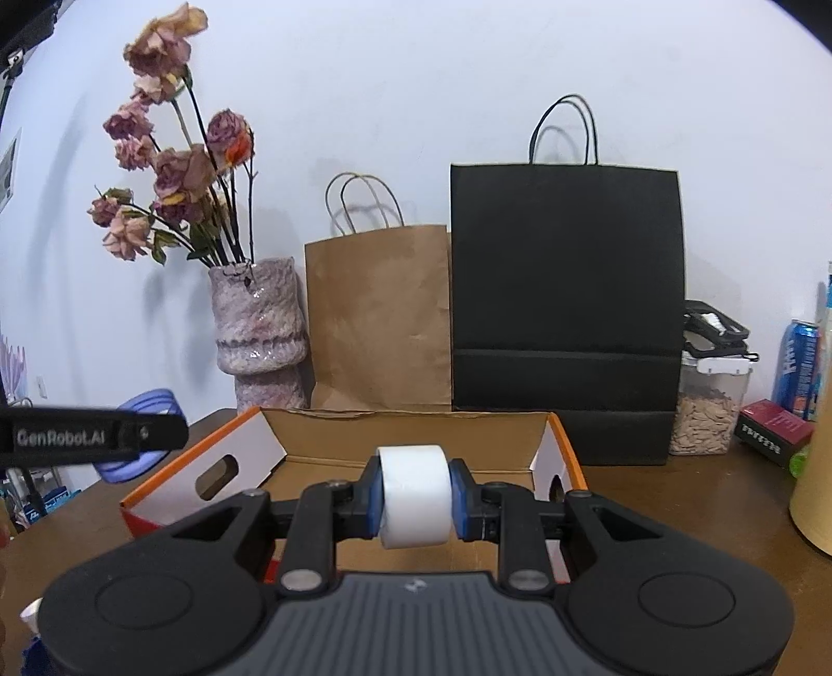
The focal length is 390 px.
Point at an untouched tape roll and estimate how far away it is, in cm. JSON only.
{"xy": [414, 472], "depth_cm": 12.2}
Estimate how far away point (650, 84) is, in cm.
34.6
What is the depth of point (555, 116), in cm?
40.4
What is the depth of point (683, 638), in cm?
3.5
